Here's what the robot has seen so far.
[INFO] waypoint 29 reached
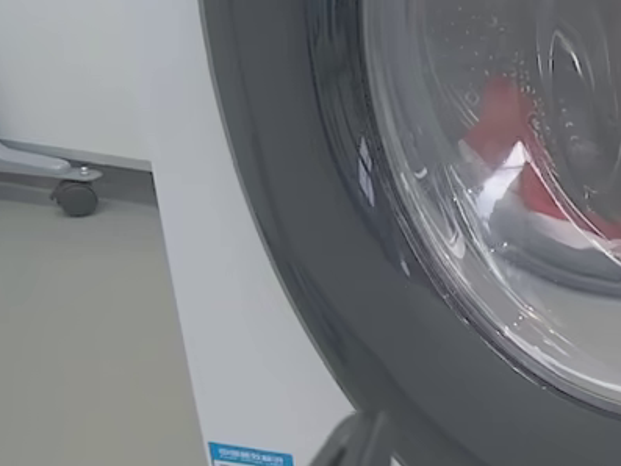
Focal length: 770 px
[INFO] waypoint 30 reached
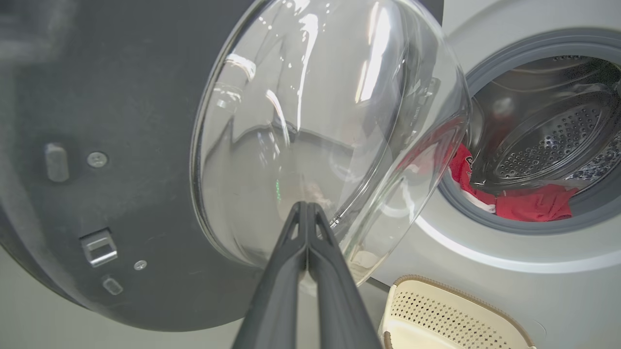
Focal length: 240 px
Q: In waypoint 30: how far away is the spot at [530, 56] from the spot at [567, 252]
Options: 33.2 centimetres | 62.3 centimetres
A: 33.2 centimetres
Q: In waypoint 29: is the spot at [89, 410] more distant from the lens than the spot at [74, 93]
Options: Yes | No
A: No
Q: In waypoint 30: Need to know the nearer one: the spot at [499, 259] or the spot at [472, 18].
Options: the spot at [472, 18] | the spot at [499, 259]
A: the spot at [472, 18]
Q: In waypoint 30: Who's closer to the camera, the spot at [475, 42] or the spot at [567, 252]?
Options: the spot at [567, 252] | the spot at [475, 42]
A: the spot at [475, 42]
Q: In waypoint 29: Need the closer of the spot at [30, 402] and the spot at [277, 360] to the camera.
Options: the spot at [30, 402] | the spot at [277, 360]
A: the spot at [277, 360]
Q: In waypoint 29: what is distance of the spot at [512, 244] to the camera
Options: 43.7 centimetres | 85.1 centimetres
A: 43.7 centimetres
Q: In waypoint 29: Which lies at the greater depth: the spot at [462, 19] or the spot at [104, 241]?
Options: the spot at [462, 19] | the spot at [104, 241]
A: the spot at [104, 241]
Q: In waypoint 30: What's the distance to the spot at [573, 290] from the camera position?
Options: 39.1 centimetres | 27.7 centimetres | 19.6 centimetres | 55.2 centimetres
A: 39.1 centimetres
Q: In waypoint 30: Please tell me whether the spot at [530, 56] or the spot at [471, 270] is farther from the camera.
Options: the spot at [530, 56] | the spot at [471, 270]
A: the spot at [471, 270]
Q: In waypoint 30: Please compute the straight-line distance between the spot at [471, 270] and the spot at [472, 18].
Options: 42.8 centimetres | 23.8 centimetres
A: 42.8 centimetres
